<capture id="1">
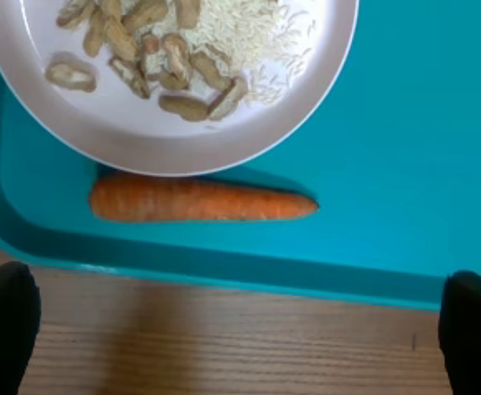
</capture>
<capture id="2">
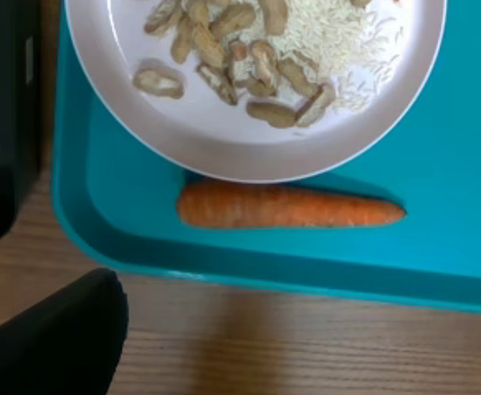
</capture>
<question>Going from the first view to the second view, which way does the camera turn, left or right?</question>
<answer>Left.</answer>
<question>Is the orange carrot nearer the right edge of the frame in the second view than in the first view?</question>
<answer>Yes.</answer>
